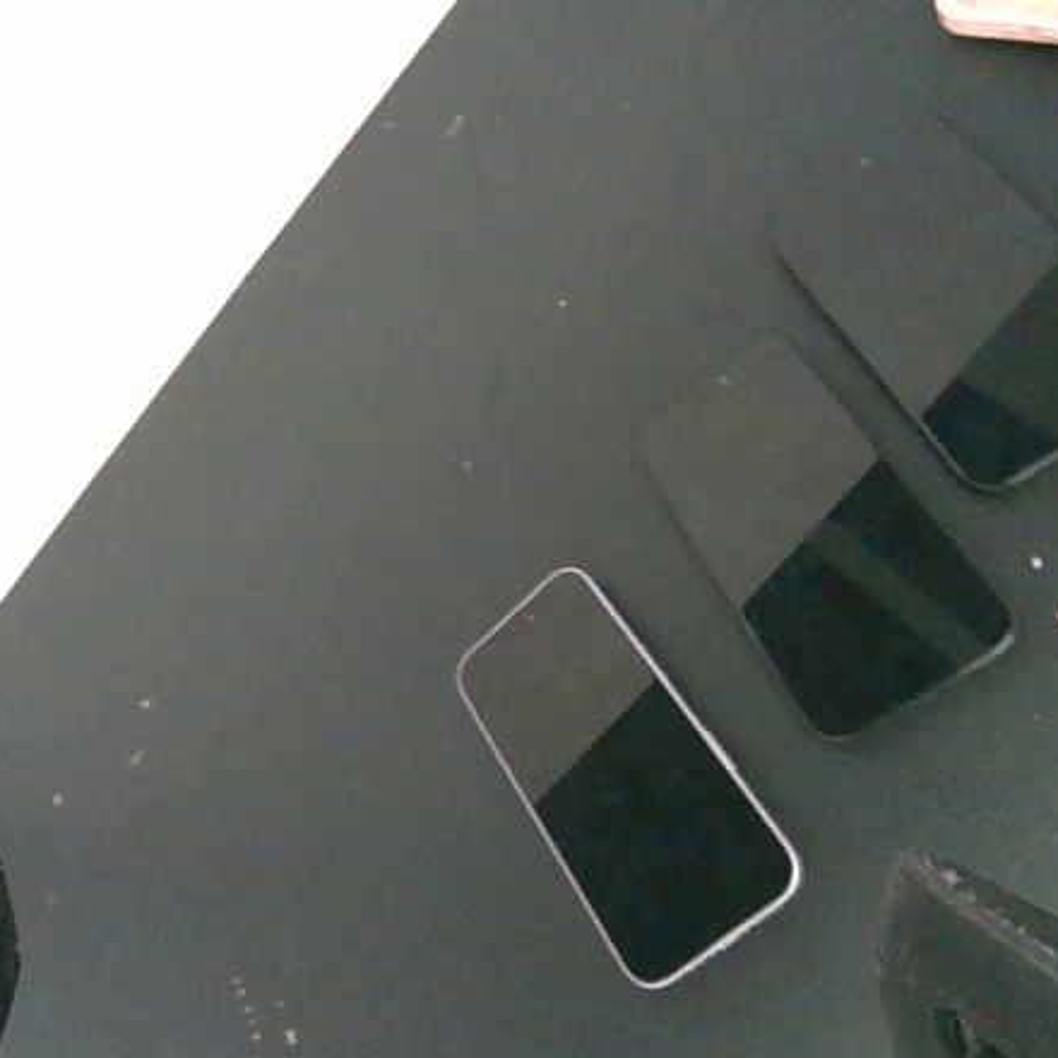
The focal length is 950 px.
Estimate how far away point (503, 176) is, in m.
0.480
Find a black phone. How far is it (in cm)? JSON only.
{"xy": [674, 859], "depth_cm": 32.0}
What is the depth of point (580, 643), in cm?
37.0
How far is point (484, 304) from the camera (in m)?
0.461
